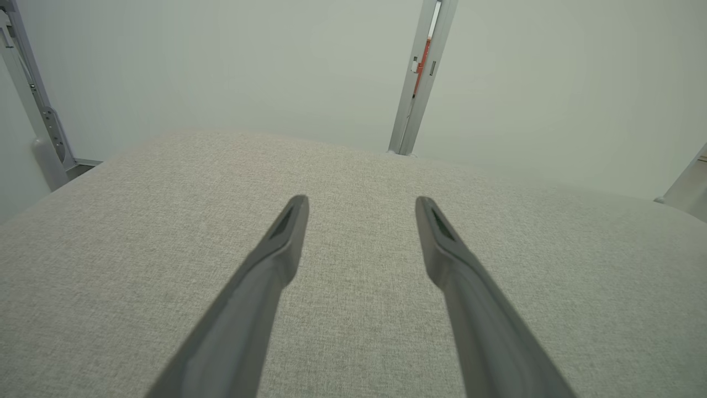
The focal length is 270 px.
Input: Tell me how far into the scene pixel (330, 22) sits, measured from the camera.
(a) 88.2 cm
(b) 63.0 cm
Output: b
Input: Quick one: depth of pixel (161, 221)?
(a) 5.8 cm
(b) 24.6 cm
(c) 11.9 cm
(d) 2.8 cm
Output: b
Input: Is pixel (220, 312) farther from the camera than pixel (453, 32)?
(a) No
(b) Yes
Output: a
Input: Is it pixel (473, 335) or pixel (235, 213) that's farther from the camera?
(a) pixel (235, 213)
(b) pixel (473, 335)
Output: a
